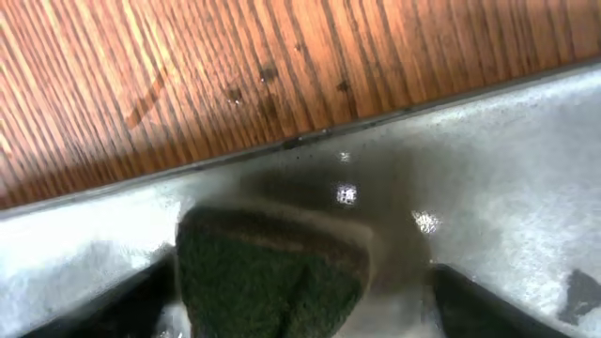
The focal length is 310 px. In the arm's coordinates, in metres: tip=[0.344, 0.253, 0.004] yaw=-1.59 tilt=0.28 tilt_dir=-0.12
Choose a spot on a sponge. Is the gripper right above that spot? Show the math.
Sponge: at (269, 276)
Spot straight below the gripper: (298, 277)
Offset right in the image ≈ -0.008 m
Offset up in the image ≈ 0.005 m
Image right, in the arm's axes = (cos(yaw), sin(yaw)) = (cos(-1.59), sin(-1.59)) = (-0.019, -1.000)
Image up, in the arm's axes = (-sin(yaw), cos(yaw)) = (1.000, -0.019)
Move = offset right × image right + offset up × image up = -0.008 × (-0.019, -1.000) + 0.005 × (1.000, -0.019) = (0.005, 0.008) m
New position = tip + move = (0.344, 0.253) + (0.005, 0.008) = (0.349, 0.261) m
Distance to move = √(0.005² + 0.008²) = 0.009 m
Lined up (within 0.02 m)? 0.009 < 0.02, so yes
